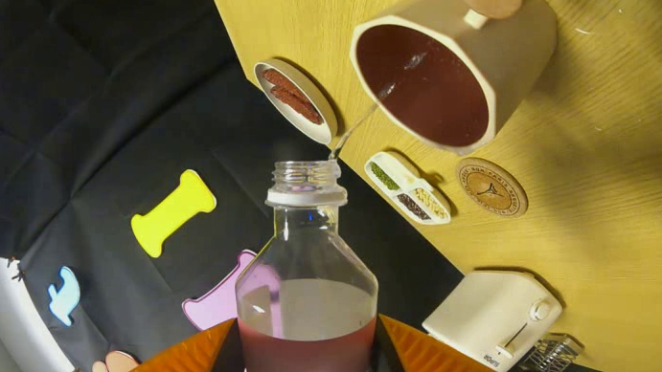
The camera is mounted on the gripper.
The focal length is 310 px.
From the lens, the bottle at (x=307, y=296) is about 10.9 centimeters away.
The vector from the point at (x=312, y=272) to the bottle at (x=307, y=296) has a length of 1.1 centimeters.
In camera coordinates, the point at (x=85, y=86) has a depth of 68.1 centimeters.
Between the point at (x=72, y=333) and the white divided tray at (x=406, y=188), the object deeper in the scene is the point at (x=72, y=333).
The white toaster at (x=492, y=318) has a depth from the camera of 35.4 centimeters.
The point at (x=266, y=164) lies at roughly 83.9 centimeters from the camera.
